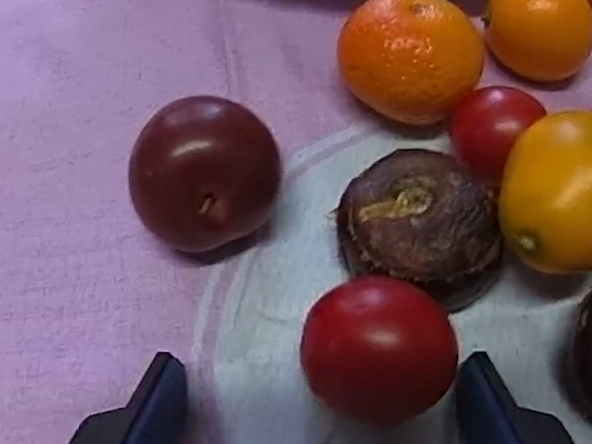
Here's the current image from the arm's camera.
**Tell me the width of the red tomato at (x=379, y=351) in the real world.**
0.032 m

